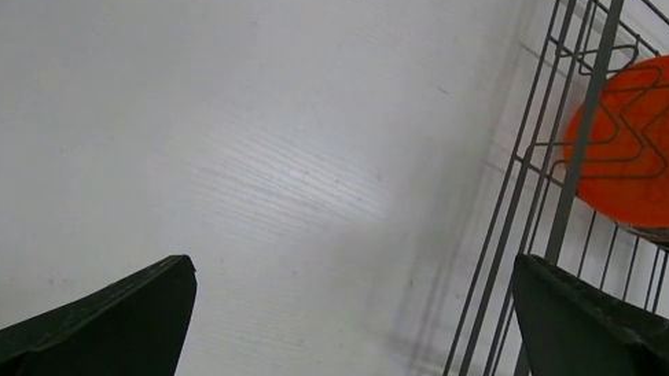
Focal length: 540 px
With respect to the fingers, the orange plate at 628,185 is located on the right.
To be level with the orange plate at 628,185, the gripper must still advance 19.6cm.
